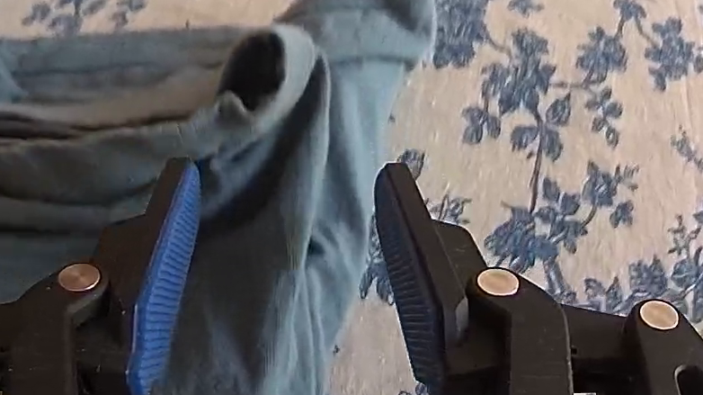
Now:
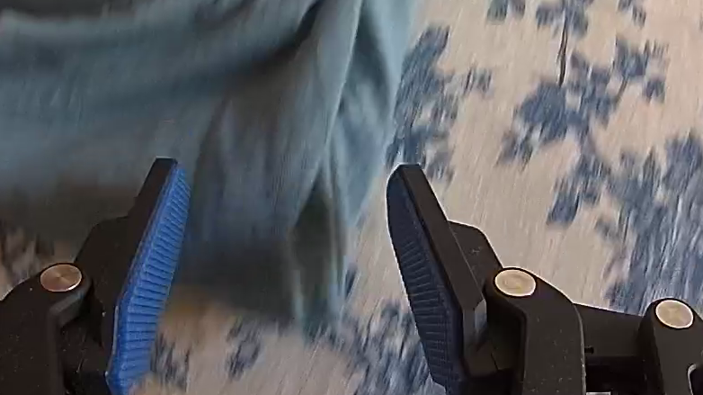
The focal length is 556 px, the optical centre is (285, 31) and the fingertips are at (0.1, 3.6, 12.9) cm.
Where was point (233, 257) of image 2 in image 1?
[216, 388]
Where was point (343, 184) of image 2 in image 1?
[319, 318]
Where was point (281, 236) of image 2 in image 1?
[259, 364]
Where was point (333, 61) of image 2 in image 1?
[305, 189]
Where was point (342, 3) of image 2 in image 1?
[314, 130]
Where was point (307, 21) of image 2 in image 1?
[280, 155]
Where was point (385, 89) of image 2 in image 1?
[359, 225]
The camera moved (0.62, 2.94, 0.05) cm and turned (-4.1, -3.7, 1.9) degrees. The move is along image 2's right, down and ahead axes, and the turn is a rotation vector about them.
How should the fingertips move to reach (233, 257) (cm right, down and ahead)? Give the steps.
Same point in image 1: (216, 388)
Lens distortion: too large to triangulate
Depth ≈ 13.3 cm
Right of the camera ≈ -1.3 cm
Down from the camera ≈ 5.7 cm
Offset = (right, down, depth) − fingertips = (-1.3, 5.7, 13.3) − (0.1, 3.6, 12.9) = (-1.4, 2.1, 0.4) cm
Between the fingers? no
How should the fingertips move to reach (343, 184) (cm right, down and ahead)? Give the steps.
Same point in image 1: (319, 318)
Lens distortion: too large to triangulate
Depth ≈ 14.4 cm
Right of the camera ≈ 1.6 cm
Down from the camera ≈ 4.1 cm
Offset = (right, down, depth) − fingertips = (1.6, 4.1, 14.4) − (0.1, 3.6, 12.9) = (1.5, 0.5, 1.5) cm
Between the fingers? maybe
